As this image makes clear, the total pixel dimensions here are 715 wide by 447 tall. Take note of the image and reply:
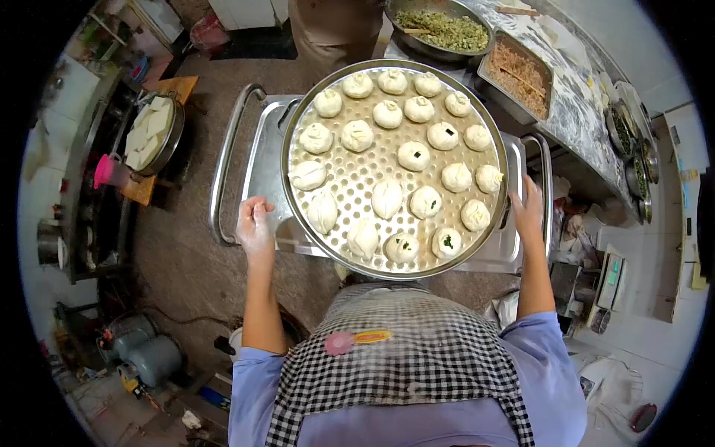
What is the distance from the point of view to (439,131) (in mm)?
433

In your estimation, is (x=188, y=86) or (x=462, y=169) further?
(x=188, y=86)

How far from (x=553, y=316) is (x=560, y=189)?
1.260 m

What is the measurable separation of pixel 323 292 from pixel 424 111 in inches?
43.35

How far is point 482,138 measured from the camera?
17.02 inches

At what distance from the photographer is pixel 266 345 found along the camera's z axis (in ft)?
1.049

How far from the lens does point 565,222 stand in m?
1.322

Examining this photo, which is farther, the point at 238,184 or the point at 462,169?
the point at 238,184

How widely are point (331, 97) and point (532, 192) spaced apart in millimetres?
450

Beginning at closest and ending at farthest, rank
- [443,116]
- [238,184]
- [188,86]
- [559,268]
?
[443,116], [238,184], [188,86], [559,268]

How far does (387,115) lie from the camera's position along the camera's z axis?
16.72 inches

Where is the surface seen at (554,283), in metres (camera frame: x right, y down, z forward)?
(1.453, 0.449, 1.281)

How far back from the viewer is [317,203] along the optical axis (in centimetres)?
42.6

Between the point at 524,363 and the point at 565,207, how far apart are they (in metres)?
1.867

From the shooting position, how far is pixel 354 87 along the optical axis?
428 millimetres

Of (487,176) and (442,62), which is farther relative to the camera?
(442,62)

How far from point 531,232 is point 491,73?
44.7cm

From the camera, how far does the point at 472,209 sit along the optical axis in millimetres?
433

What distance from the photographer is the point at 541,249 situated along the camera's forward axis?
0.330 m

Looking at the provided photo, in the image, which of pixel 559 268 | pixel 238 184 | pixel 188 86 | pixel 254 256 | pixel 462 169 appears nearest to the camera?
pixel 254 256

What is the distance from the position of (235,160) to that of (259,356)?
497 mm

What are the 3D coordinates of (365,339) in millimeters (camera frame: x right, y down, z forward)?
(-1, 130, 237)

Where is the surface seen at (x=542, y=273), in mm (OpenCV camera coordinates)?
(318, 87, 317)
